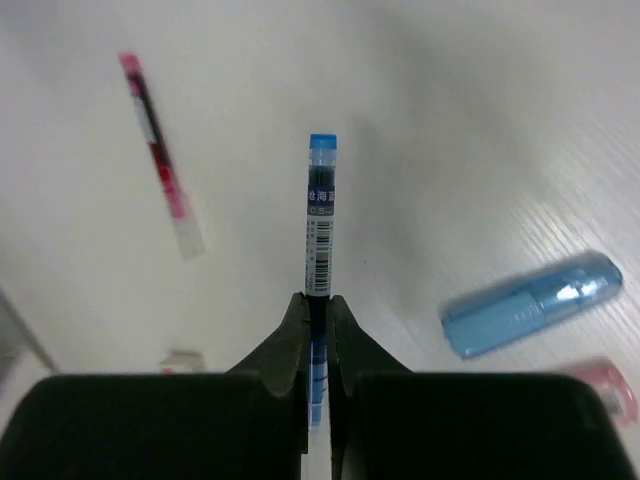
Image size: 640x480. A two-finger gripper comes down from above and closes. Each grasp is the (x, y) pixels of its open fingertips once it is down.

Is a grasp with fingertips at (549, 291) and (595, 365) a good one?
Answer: No

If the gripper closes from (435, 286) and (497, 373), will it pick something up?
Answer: Yes

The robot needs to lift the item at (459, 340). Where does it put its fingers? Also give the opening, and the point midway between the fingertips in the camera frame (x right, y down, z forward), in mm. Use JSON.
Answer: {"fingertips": [[508, 266], [550, 340]], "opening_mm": 43, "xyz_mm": [102, 30, 197]}

